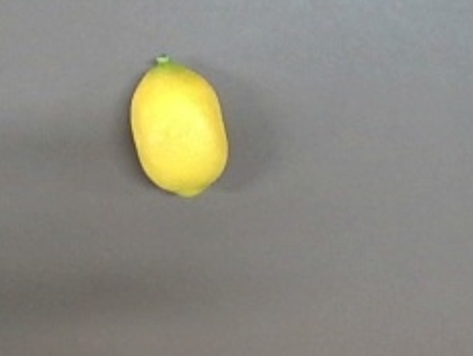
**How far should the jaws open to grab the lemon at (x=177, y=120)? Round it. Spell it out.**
six centimetres

